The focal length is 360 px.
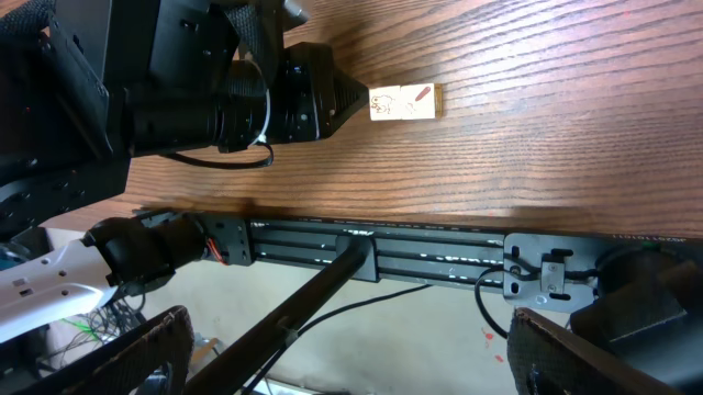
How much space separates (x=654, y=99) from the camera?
26.3 centimetres

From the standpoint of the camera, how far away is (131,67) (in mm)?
150

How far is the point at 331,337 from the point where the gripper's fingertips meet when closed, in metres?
1.657

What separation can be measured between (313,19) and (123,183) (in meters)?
0.268

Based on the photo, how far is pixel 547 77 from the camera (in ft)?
0.952

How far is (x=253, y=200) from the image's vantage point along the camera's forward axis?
472mm

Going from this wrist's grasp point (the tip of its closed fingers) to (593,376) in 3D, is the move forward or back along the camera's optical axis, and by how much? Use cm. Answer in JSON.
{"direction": "back", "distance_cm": 3.1}

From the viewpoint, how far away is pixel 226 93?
0.211 meters

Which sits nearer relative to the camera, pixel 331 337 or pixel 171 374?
pixel 171 374

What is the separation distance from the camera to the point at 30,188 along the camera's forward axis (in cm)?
15.0

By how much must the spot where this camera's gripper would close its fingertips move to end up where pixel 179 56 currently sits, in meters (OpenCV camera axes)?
(-0.074, -0.096, 0.060)

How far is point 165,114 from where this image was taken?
0.610ft

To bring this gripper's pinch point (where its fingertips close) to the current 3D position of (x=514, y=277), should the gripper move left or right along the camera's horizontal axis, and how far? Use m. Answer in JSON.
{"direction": "right", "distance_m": 0.147}

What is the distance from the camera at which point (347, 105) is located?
0.304 m

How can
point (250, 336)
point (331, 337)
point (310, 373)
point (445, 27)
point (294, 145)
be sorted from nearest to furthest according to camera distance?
point (250, 336) < point (445, 27) < point (294, 145) < point (331, 337) < point (310, 373)

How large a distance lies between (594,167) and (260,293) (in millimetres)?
1654

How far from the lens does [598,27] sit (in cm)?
26.8

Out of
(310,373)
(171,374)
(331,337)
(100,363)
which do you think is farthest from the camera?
(310,373)

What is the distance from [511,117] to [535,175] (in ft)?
0.179

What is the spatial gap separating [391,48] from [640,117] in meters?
0.212

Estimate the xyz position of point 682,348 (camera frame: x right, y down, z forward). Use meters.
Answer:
(0.142, 0.065, 0.151)

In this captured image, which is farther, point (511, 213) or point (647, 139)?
point (511, 213)

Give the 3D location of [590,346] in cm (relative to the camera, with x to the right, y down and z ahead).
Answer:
(4.8, 3.0, 7.1)

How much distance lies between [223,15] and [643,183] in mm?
320

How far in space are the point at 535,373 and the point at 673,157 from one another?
28.2 cm

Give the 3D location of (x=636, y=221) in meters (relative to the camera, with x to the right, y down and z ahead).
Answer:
(0.233, 0.020, 0.286)

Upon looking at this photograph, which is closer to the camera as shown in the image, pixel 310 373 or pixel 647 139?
pixel 647 139
